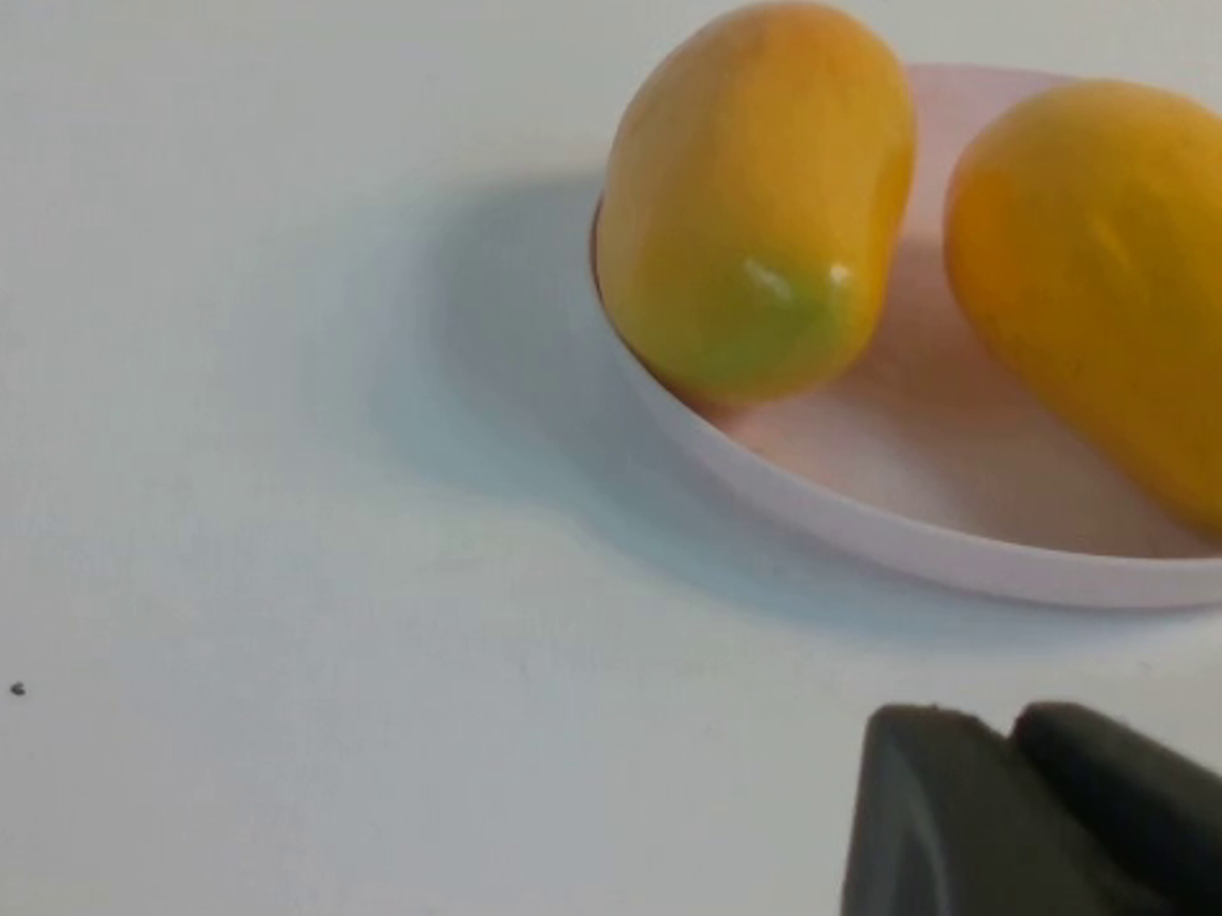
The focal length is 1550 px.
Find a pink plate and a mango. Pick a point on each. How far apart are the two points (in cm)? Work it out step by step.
Pink plate: at (922, 461), depth ≈ 31.8 cm
Mango: at (762, 153), depth ≈ 29.2 cm
Gap in the image plane ≈ 6.9 cm
Depth gap = 31.8 − 29.2 = 2.6 cm
Total distance = √(gap in the image plane² + depth gap²) = √(6.9² + 2.6²) = 7.4 cm
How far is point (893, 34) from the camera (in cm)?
46.0
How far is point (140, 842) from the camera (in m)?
0.258
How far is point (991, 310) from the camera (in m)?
0.306
